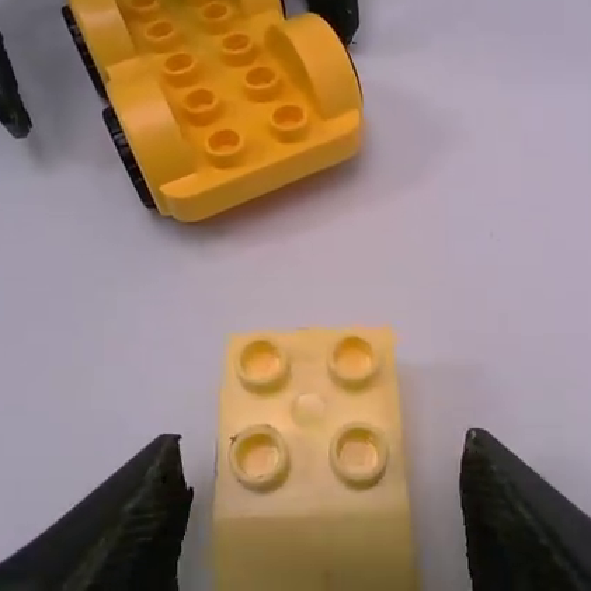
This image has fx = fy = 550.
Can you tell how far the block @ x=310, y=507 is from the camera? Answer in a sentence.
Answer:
The camera is 3.4 inches from the block @ x=310, y=507.
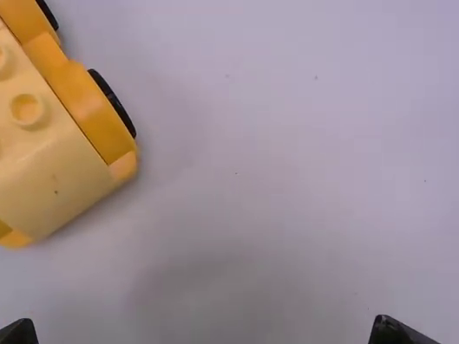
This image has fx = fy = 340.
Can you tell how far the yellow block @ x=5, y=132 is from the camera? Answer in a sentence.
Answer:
The camera is 3.5 inches from the yellow block @ x=5, y=132.
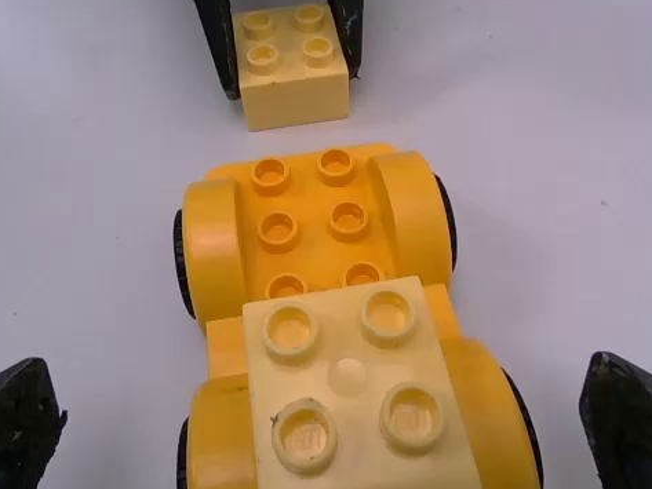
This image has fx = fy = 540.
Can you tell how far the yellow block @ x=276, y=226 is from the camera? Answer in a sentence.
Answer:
The camera is 4.9 inches from the yellow block @ x=276, y=226.
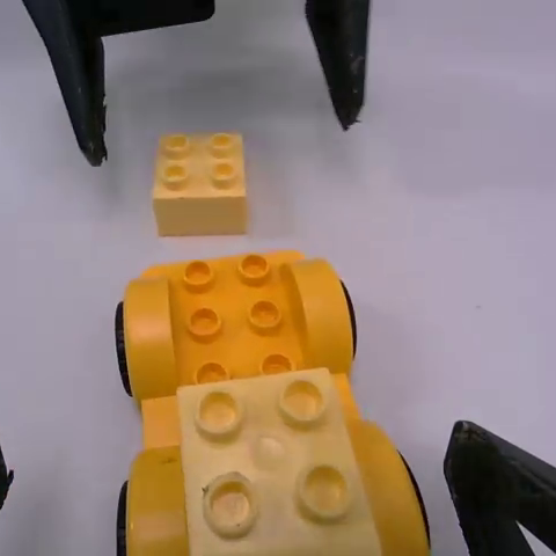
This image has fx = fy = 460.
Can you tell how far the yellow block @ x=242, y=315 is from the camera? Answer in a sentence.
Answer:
The camera is 4.8 inches from the yellow block @ x=242, y=315.
